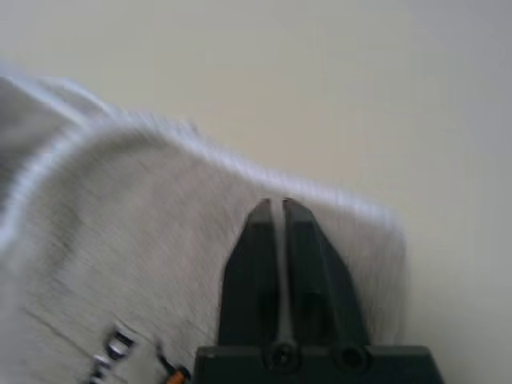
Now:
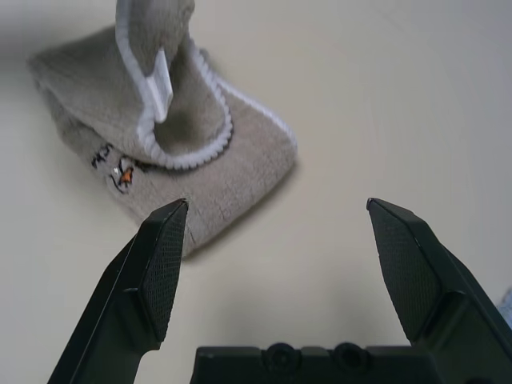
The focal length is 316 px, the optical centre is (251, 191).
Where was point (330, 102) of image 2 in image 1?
[355, 113]
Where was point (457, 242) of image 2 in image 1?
out of view
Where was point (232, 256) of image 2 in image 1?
out of view
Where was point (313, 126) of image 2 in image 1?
[345, 157]
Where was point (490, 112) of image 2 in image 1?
out of view
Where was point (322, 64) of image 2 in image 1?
[321, 64]
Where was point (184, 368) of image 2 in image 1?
out of view
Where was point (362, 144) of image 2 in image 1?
[430, 156]
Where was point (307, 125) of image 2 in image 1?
[337, 159]
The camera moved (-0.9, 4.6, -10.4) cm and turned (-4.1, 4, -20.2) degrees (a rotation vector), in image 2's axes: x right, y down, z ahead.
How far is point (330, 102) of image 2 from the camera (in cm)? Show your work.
Same point in image 1: (355, 113)
Lens distortion: small
With the camera's turn undone = (355, 113) rotated by (4.1, -4, 20.2) degrees = (357, 128)
Shift in x = 357 - 330 = 27 px
Pixels from centre = 357 - 251 = 106 px
Depth = (focal length × move right - pixels from centre × move ahead) / shift = (316 × (-0.9) - 106 × (-10.4)) / 27 = (-284.4 - (-1102.4)) / 27 = 818 / 27 = 30.3 cm
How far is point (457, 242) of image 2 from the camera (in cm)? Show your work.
Same point in image 1: out of view, so can't triangulate
Depth ≈ 27.6 cm
